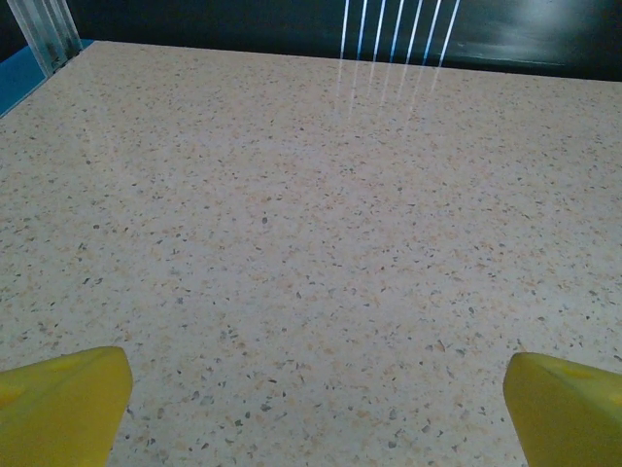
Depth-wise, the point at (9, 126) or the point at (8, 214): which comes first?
The point at (8, 214) is nearer.

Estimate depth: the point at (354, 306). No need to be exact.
Around 19 cm.

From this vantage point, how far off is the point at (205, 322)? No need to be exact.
About 18 cm from the camera.

